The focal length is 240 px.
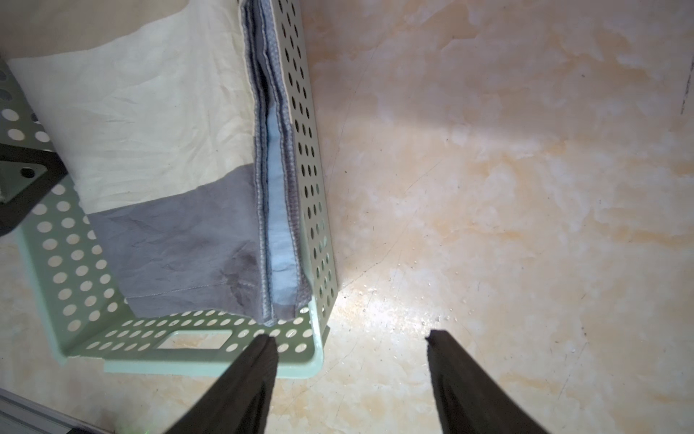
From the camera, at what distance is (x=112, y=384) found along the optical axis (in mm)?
324

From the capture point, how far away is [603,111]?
0.183 meters

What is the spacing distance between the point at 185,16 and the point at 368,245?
232mm

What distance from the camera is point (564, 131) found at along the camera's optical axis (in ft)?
0.622

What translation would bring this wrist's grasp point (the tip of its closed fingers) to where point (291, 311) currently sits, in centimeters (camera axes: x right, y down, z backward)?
(-3.8, 1.1, -7.3)

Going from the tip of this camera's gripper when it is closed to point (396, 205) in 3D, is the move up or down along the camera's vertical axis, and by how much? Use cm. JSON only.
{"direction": "up", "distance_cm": 5.8}

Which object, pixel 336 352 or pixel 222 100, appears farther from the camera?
pixel 336 352

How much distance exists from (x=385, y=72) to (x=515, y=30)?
100mm

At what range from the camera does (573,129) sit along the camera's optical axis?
0.619 feet

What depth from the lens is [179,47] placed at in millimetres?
197

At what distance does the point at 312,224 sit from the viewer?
0.572 feet

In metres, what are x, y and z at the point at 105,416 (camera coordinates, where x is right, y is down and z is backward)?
(-0.333, 0.259, -0.335)

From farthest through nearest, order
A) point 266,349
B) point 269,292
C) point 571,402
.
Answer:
point 571,402 > point 269,292 > point 266,349

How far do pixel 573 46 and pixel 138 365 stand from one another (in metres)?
0.410

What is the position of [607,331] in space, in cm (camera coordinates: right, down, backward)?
(22.0, 9.1, -20.4)

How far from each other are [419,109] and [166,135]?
22.1 centimetres

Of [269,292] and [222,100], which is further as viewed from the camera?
[222,100]

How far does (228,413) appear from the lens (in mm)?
63

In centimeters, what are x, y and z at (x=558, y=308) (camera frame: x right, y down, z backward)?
(18.3, 7.5, -20.9)

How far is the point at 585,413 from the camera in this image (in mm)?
217

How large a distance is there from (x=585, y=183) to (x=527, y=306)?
105mm

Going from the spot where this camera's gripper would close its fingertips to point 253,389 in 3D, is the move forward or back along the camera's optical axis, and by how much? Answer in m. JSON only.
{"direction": "back", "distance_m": 0.018}

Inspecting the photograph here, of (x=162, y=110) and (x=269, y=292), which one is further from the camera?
(x=162, y=110)

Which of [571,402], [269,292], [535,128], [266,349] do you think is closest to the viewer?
[266,349]

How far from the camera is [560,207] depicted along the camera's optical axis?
198 mm

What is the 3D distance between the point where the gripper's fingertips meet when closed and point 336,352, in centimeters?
18.0

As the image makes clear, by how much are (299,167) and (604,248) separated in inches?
9.77
